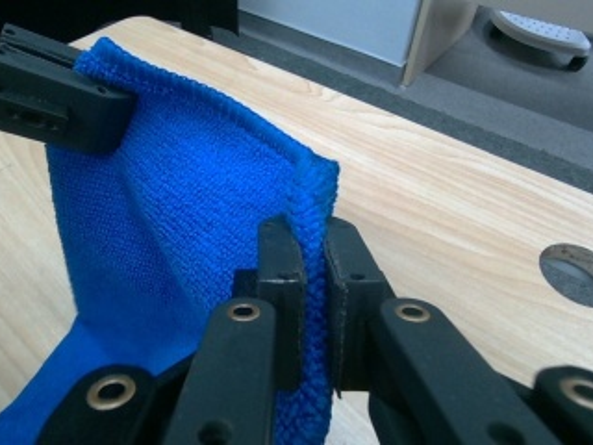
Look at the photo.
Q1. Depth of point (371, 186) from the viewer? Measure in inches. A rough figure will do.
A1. 13 in

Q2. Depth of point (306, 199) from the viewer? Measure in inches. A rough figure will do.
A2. 4 in

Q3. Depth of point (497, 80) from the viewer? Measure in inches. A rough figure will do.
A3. 60 in

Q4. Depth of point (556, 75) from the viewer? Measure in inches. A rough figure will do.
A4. 61 in

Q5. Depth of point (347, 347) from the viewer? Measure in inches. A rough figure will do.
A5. 3 in

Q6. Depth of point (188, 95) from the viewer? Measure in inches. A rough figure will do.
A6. 5 in

